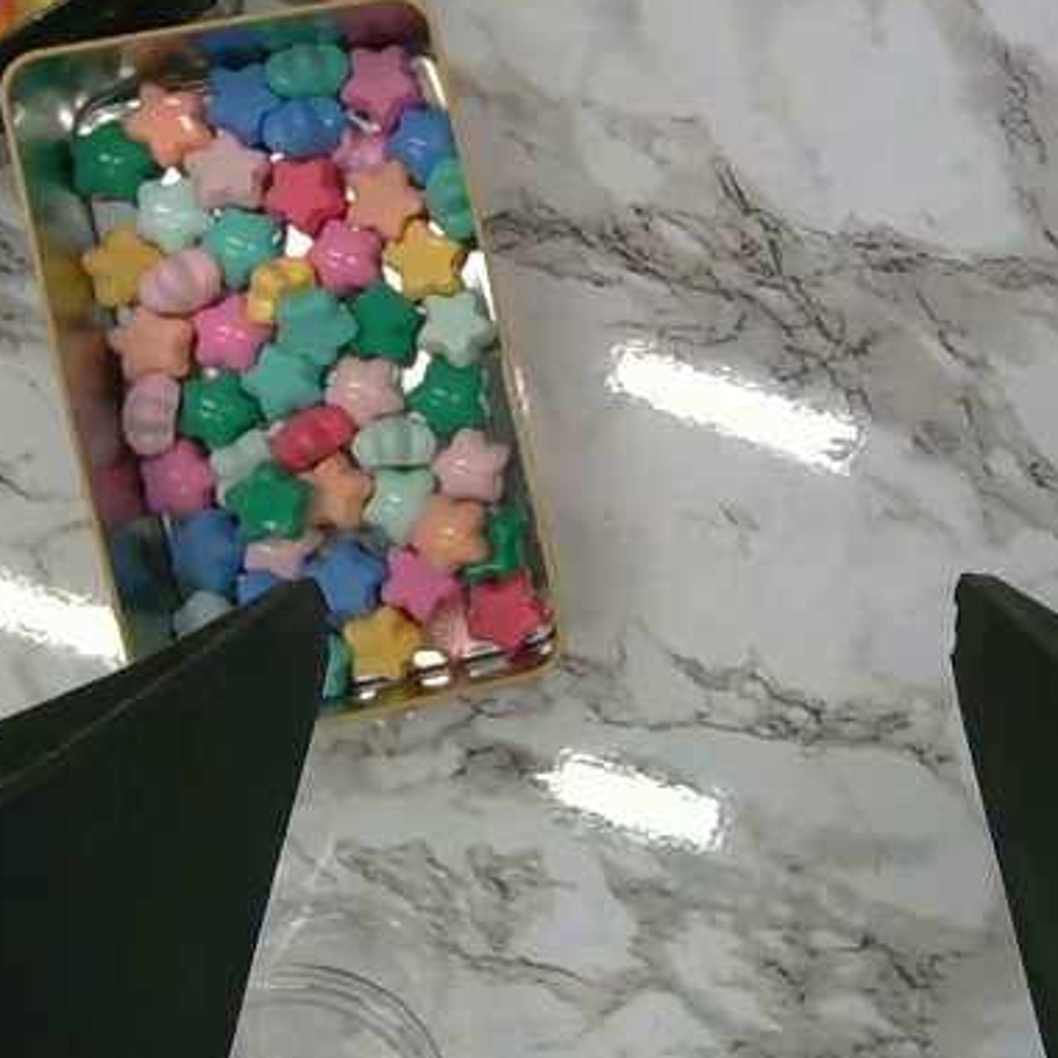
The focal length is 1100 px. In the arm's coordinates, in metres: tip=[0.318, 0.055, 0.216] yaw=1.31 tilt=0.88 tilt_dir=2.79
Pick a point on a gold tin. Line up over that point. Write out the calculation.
Gold tin: pixel (68, 90)
Going straight down, the gripper lands at: (591, 524)
Gap right in the picture ~ -0.143 m
Gap up in the picture ~ 0.125 m
Picture right, in the arm's axes = (cos(yaw), sin(yaw)) = (cos(1.31), sin(1.31)) = (0.258, 0.966)
Picture up, in the arm's axes = (-sin(yaw), cos(yaw)) = (-0.966, 0.258)
Move = gap right * picture right + gap up * picture up = -0.143 * (0.258, 0.966) + 0.125 * (-0.966, 0.258) = (-0.158, -0.106) m
Target = tip + move = (0.318, 0.055) + (-0.158, -0.106) = (0.160, -0.051) m
Length of the move = sqrt((-0.158)**2 + (-0.106)**2) = 0.190 m
Lined up before moving (within 0.02 m)? 0.190 >= 0.02, so no
